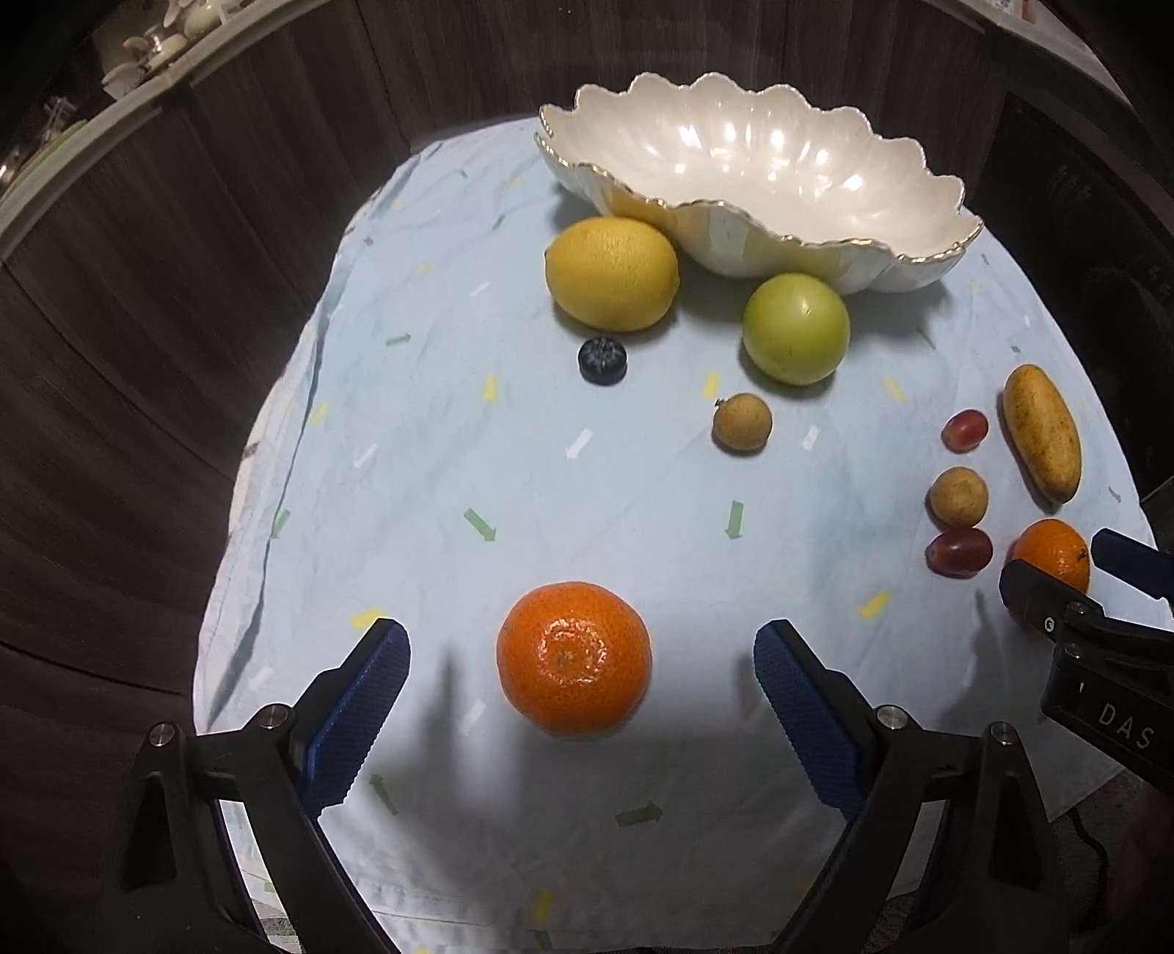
1. Would the NumPy slice img[:, img.shape[1] // 2:] include the part of the white scalloped bowl located at (764, 183)?
yes
2. If the lens is focused on the tangerine located at (572, 647), should I tell the photographer to turn the focus nearer or farther to sharpen the blueberry?
farther
3. If both were equally far from the lens, would the tangerine located at (572, 647) block more of the view behind it than the blueberry?
yes
4. Answer true or false: the green apple would be the longer one if set beside the blueberry.
true
5. To make the blueberry's bounding box enclose the green apple as well, do you extend it on the right or left side?
right
6. If each object's y is its pixel distance from the top edge of the image, which is farther from zero, the tangerine located at (572, 647) or the lemon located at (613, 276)?
the tangerine
